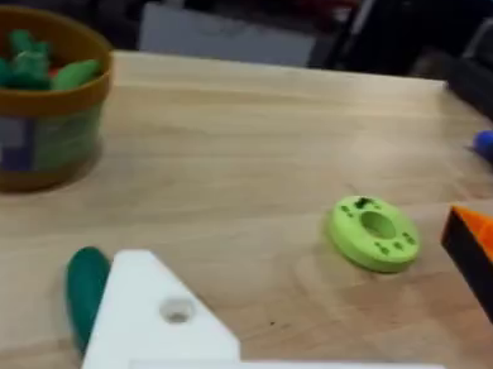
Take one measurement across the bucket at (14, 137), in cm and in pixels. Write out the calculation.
Actual size ≈ 16.1 cm
Edge pixels: (13, 6), (13, 190)
Apparent size = 190 − 6 = 184 px
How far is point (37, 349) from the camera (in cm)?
28.6
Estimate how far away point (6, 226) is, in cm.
34.9
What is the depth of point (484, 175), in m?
0.632
